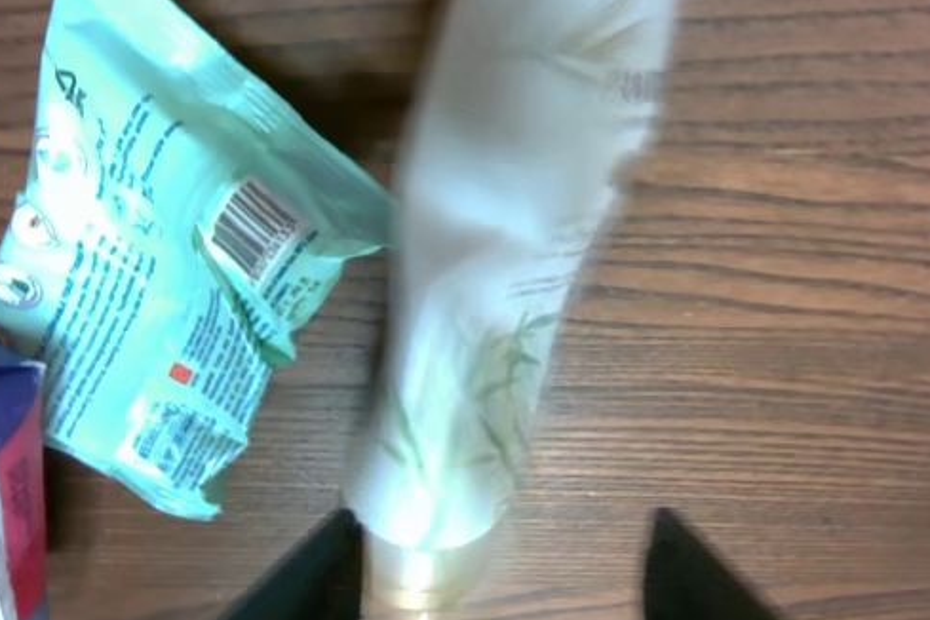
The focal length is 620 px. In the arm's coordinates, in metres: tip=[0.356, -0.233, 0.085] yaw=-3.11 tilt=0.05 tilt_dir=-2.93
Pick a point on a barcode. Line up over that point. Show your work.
Barcode: pixel (255, 221)
Going straight down, the gripper lands at: (474, 305)
Offset right in the picture ~ -0.046 m
Offset up in the picture ~ 0.035 m
Picture right, in the arm's axes = (cos(yaw), sin(yaw)) = (cos(-3.11), sin(-3.11)) = (-1.000, -0.032)
Picture up, in the arm's axes = (-sin(yaw), cos(yaw)) = (0.032, -1.000)
Move = offset right * picture right + offset up * picture up = -0.046 * (-1.000, -0.032) + 0.035 * (0.032, -1.000) = (0.047, -0.034) m
New position = tip + move = (0.356, -0.233) + (0.047, -0.034) = (0.403, -0.267) m
Length of the move = sqrt(0.047**2 + (-0.034)**2) = 0.058 m
Lined up before moving (within 0.02 m)? 0.058 >= 0.02, so no
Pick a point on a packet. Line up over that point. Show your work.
Packet: pixel (196, 212)
Going straight down, the gripper lands at: (474, 305)
Offset right in the picture ~ -0.059 m
Offset up in the picture ~ 0.037 m
Picture right, in the arm's axes = (cos(yaw), sin(yaw)) = (cos(-3.11), sin(-3.11)) = (-1.000, -0.032)
Picture up, in the arm's axes = (-sin(yaw), cos(yaw)) = (0.032, -1.000)
Move = offset right * picture right + offset up * picture up = -0.059 * (-1.000, -0.032) + 0.037 * (0.032, -1.000) = (0.060, -0.035) m
New position = tip + move = (0.356, -0.233) + (0.060, -0.035) = (0.416, -0.268) m
Length of the move = sqrt(0.060**2 + (-0.035)**2) = 0.069 m
Lined up before moving (within 0.02 m)? 0.069 >= 0.02, so no
